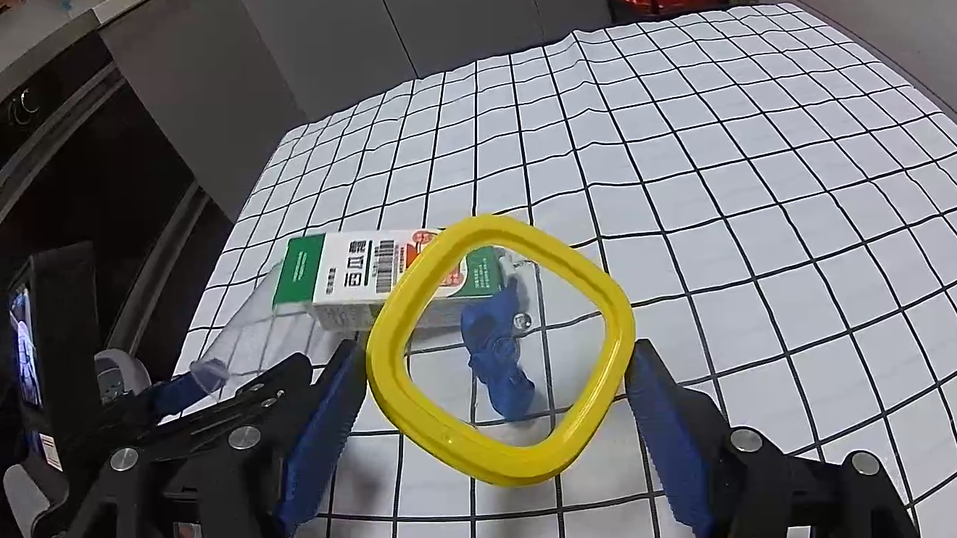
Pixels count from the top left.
The yellow-rimmed lid is approximately 2.6 inches in width.
From the camera's viewpoint, the closer of the yellow-rimmed lid and the small carton is the yellow-rimmed lid.
